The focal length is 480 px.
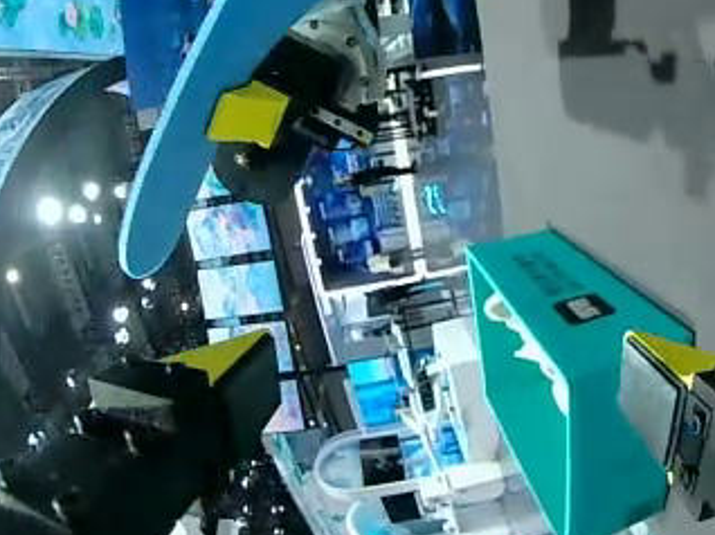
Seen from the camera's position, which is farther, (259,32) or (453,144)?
(453,144)

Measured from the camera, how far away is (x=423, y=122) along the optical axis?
6.037 metres

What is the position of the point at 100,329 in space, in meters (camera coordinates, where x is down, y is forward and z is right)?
(0.978, 5.720, -3.488)

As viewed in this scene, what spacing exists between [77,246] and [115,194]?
41.09 inches

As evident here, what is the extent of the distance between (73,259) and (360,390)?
14.315ft

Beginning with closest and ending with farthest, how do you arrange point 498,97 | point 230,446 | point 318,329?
1. point 230,446
2. point 498,97
3. point 318,329

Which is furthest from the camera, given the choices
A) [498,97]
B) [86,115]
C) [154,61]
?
[86,115]

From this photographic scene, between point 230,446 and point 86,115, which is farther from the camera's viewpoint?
point 86,115

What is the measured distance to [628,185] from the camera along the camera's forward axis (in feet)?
1.420

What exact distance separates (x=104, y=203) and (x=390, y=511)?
5.399 m

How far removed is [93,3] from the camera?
4375mm

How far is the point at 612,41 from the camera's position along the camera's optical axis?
0.383m

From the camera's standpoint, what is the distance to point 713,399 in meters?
0.057

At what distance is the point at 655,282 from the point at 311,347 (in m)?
7.052

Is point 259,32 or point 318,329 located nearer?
point 259,32

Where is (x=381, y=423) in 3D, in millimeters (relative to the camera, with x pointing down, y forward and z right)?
(2372, 6971, 259)

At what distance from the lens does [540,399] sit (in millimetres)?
749

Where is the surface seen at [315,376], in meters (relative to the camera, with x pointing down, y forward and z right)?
(1.703, 7.323, -0.692)

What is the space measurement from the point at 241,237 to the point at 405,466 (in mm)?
3944

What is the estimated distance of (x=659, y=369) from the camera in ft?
0.254

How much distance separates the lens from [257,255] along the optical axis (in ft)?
23.016

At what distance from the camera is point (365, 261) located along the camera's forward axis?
684.1 cm

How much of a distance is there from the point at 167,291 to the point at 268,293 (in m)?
1.661
